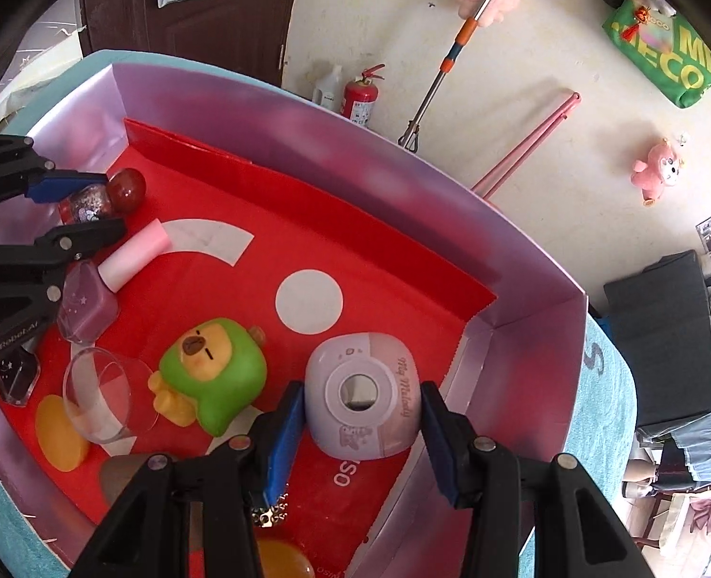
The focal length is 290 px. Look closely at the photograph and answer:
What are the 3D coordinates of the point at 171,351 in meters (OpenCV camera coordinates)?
(-0.068, 0.021, 0.090)

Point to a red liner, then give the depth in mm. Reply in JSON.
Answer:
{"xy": [398, 250], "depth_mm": 133}

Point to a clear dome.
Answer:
(99, 393)

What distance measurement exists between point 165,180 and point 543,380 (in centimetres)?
22.4

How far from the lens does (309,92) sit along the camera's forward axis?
1.111 m

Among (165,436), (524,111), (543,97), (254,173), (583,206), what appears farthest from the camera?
(583,206)

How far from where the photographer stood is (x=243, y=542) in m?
0.037

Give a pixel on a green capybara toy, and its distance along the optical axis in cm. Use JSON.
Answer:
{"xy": [210, 370], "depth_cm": 8.6}

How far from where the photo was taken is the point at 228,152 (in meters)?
0.131

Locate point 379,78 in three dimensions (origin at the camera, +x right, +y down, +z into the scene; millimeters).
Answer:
(85, -797, 884)

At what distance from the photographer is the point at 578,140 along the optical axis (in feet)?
2.176

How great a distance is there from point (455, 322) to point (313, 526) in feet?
0.405

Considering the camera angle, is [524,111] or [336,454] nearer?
[336,454]

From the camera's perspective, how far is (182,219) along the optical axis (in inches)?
5.38

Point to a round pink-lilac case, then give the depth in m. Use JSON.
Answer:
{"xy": [362, 396], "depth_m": 0.098}

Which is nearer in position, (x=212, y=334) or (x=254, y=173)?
(x=212, y=334)

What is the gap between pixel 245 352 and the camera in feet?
0.313

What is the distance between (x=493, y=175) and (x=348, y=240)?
3.127 feet

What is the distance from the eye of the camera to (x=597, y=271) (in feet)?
3.242

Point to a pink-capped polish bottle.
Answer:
(108, 280)

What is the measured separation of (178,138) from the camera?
124 millimetres

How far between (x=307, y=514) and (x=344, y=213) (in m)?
0.139
